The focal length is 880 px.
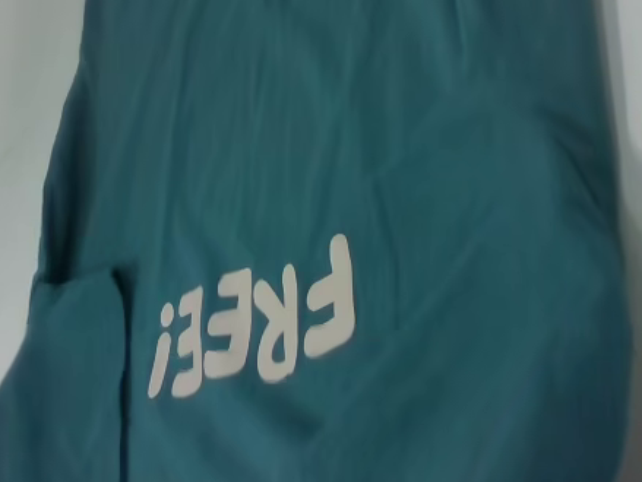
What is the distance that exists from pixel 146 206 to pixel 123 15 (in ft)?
0.632

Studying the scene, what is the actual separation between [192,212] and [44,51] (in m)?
0.428

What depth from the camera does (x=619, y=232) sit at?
26.8 centimetres

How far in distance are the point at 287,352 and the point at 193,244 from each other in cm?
11.7

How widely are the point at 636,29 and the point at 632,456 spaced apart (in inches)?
4.97

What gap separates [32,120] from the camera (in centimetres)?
81.3

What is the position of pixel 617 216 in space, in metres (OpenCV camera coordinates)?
(0.088, -0.007, 0.270)

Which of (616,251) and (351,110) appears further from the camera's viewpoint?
(351,110)

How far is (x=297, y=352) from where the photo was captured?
1.225 feet

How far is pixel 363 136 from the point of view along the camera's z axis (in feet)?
1.219

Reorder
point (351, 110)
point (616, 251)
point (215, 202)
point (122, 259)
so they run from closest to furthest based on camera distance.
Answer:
point (616, 251)
point (351, 110)
point (215, 202)
point (122, 259)

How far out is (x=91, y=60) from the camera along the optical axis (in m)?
0.693

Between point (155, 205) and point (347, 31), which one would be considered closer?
point (347, 31)

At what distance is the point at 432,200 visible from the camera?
0.328m

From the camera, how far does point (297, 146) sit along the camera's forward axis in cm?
41.2

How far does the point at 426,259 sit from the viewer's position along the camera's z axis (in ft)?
1.054

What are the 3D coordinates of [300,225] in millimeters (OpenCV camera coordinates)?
(-9, -7, 396)

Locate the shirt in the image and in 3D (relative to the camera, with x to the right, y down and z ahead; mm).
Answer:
(380, 149), at (24, -37, 360)
